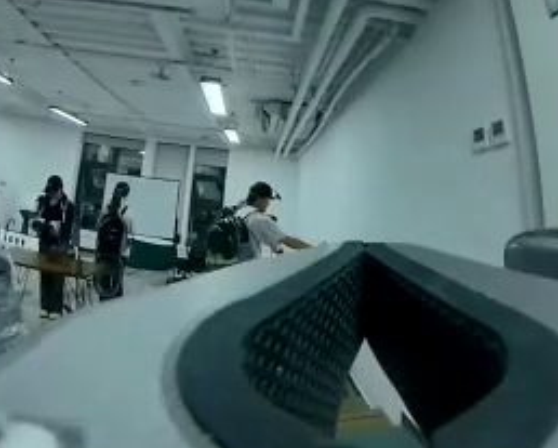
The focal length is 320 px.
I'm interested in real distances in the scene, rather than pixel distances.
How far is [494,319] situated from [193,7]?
2.05 m

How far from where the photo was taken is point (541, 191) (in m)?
0.74

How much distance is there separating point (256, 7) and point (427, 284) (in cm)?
193.5

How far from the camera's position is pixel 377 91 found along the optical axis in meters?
1.97

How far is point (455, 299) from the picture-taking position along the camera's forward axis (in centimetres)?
7.3

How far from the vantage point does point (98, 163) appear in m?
4.35

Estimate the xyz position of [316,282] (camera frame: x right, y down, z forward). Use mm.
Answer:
(10, 16, 94)

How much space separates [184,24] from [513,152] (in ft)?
6.53

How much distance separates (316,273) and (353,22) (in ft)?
5.71

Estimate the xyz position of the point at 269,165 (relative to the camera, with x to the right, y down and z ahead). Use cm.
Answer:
(-13.6, -73.1, 424.3)

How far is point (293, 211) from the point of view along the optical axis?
14.333 ft

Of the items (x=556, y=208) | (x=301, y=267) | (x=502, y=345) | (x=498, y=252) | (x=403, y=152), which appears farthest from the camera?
(x=403, y=152)

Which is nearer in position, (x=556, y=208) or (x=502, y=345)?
(x=502, y=345)

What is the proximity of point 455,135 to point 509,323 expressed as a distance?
1.32m

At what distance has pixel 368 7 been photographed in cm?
127.8

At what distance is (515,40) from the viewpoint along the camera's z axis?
2.362 ft

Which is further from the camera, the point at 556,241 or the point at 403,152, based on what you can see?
the point at 403,152

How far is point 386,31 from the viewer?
150.4 cm

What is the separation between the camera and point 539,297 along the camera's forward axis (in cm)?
6.6

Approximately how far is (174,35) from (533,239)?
2451mm

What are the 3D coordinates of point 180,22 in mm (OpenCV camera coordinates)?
(-687, -1199, 1804)

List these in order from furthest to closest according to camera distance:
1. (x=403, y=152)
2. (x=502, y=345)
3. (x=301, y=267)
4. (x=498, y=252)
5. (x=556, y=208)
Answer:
(x=403, y=152), (x=498, y=252), (x=556, y=208), (x=301, y=267), (x=502, y=345)
